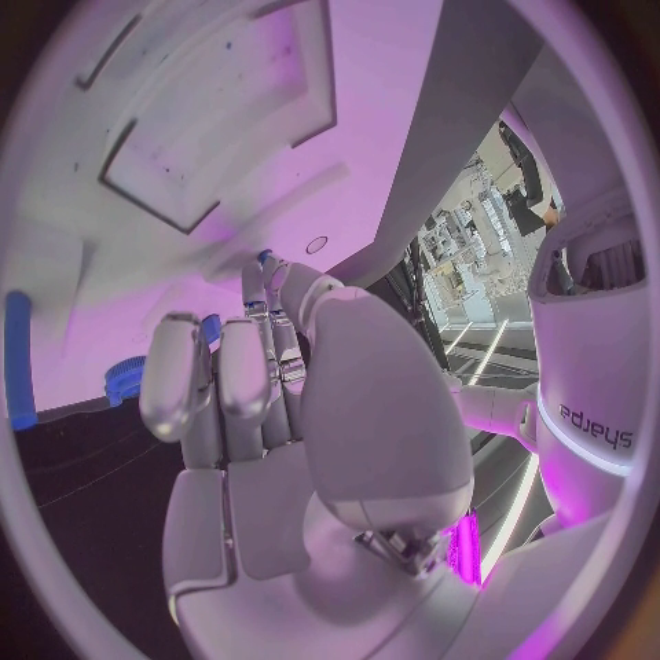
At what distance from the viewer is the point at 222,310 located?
165mm

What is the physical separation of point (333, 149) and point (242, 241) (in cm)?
7.0

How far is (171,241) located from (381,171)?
0.147 meters

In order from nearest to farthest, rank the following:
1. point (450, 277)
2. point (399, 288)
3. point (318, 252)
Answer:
point (318, 252)
point (399, 288)
point (450, 277)

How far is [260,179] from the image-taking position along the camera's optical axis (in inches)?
2.96

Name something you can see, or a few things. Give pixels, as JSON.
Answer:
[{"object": "blue gear", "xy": [125, 376]}, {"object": "board", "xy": [208, 124]}]

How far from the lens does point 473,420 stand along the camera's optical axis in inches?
13.91

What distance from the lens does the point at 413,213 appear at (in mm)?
244

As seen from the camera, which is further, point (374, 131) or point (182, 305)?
point (182, 305)

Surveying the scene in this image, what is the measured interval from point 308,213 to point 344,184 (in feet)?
0.101

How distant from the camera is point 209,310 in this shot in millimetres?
151

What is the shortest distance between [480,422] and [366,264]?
420 mm

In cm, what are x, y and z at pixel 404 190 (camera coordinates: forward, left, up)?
(16.8, -8.8, 12.0)

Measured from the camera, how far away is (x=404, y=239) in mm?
365

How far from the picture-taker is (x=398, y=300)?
2.321ft

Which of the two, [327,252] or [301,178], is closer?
[301,178]

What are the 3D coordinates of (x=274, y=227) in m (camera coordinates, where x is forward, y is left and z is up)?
(0.113, 0.032, 0.053)

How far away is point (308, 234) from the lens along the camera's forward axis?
147 millimetres
